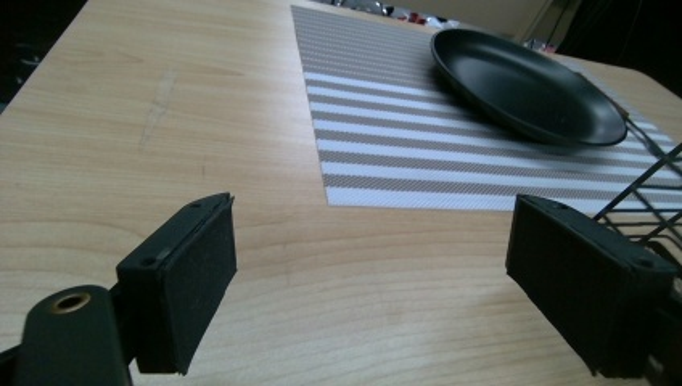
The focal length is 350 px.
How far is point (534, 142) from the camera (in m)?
0.34
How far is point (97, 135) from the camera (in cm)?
20.4
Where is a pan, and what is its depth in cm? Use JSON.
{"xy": [521, 86], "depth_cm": 39.9}
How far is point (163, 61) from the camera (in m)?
0.27
